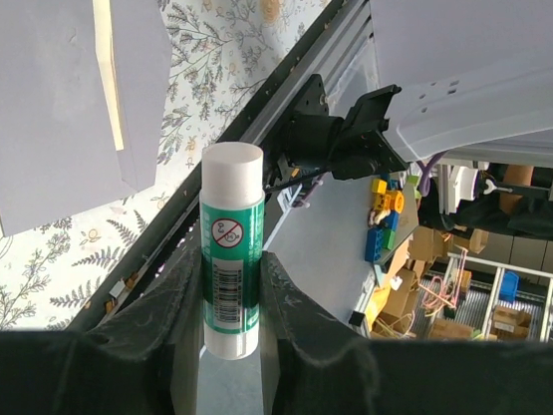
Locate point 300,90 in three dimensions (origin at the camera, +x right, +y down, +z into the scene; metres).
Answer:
(0.029, -0.147, 0.541)

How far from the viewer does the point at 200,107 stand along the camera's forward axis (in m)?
0.400

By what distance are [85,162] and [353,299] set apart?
0.674m

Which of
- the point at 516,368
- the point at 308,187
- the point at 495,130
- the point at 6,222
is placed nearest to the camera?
the point at 516,368

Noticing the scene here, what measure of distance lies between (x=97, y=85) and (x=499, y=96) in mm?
313

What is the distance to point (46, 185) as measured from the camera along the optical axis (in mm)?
277

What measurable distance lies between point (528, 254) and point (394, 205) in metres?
3.979

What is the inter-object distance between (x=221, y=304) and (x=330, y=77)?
541 millimetres

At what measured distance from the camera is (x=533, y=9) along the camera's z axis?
0.616 meters

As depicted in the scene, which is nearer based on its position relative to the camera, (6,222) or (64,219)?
(6,222)

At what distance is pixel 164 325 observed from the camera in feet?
0.264

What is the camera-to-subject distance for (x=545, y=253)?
13.819ft

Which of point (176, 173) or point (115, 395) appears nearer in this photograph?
point (115, 395)

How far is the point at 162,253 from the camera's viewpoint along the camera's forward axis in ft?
1.283

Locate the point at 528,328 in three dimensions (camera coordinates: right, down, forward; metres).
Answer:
(2.100, 1.015, 3.778)

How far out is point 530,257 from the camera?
13.822 ft

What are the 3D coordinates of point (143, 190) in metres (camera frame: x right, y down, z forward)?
(-0.113, -0.015, 0.354)

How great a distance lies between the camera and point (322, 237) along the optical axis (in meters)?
0.692

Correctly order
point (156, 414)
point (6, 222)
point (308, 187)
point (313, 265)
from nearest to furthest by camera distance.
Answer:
point (156, 414)
point (6, 222)
point (308, 187)
point (313, 265)

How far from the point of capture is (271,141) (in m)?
0.496

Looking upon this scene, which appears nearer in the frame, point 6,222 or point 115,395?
point 115,395

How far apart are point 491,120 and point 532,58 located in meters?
0.053

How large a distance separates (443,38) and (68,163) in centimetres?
62.3
